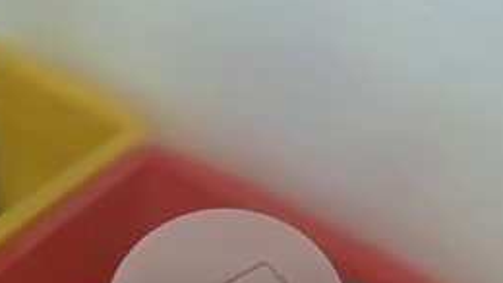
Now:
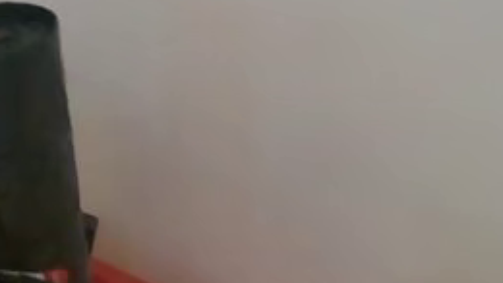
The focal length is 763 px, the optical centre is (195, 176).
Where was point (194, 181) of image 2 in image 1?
[304, 56]
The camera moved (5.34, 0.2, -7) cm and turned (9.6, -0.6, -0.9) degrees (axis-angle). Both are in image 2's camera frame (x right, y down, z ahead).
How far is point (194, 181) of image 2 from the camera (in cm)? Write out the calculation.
In image 1: (304, 56)
Lens distortion: small
Without the rotation = (304, 56) rotated by (-9.6, 0.6, 0.9) degrees = (312, 186)
Parallax in x = 312 - 194 = 118 px
Pixels from centre = 312 - 195 = 117 px
Depth = (focal length * move right - pixels from centre * move ahead) / parallax = (763 * 5.34 - 117 * (-7)) / 118 = (4074.42 - (-819)) / 118 = 4893.42 / 118 = 41.5 cm
